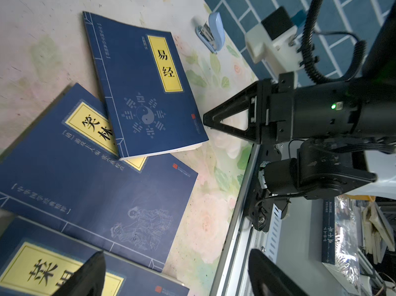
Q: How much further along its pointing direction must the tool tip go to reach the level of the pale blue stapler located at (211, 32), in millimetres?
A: Around 338 millimetres forward.
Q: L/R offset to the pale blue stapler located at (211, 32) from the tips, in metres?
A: Looks like 0.075 metres to the right.
